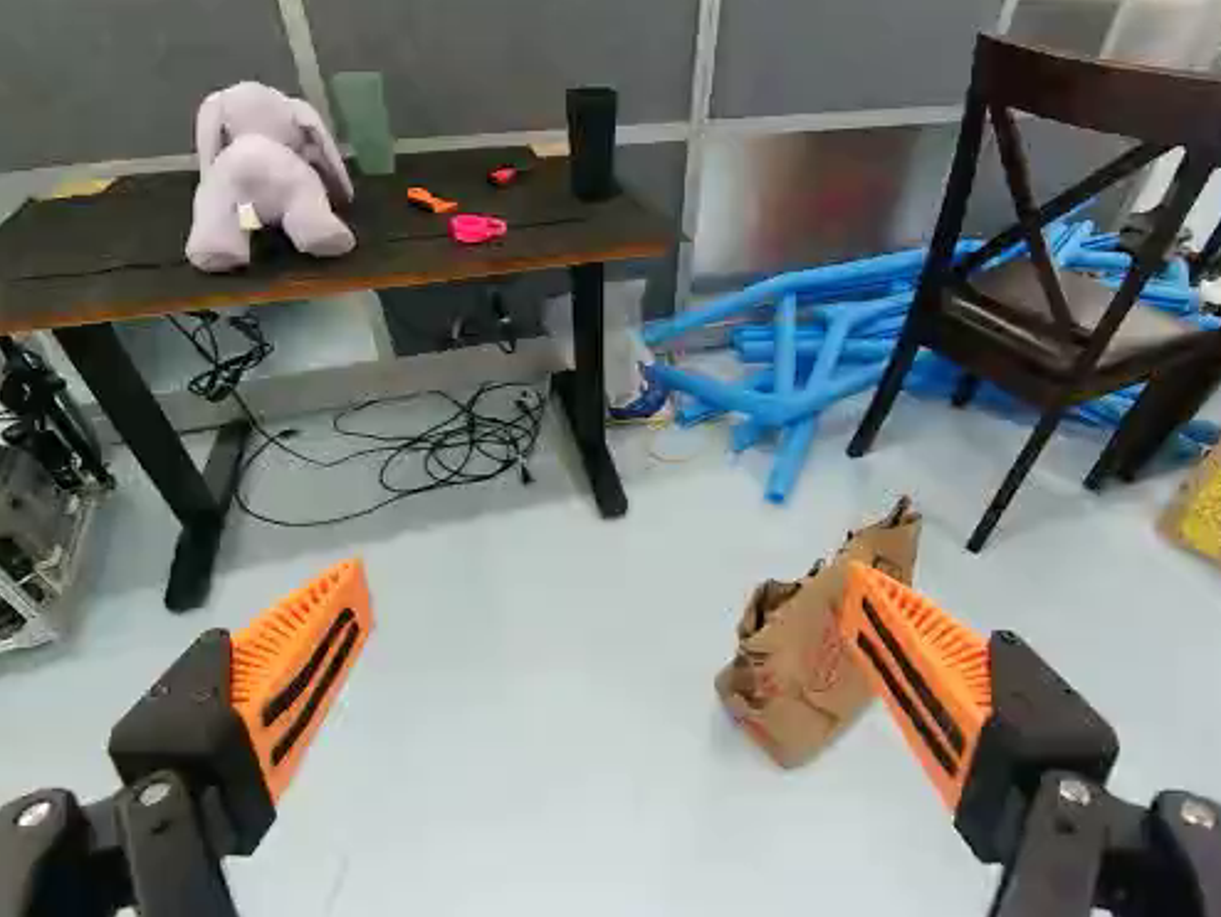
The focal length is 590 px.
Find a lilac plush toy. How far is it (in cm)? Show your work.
Pixel: (260, 179)
Endpoints: (197, 179), (348, 172)
Size in pixels = √((348 - 197)² + (179 - 172)²) = 151 px
Real size ≈ 22.4 cm
Distance = focal length × real size / size in pixels = 590 × 22.4 / 151 = 87.5 cm
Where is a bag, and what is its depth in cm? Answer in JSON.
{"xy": [789, 666], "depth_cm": 85.0}
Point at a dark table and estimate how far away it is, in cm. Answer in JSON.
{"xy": [21, 280], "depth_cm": 84.3}
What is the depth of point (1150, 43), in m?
1.661
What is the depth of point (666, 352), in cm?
186.9
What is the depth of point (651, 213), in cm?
102.9
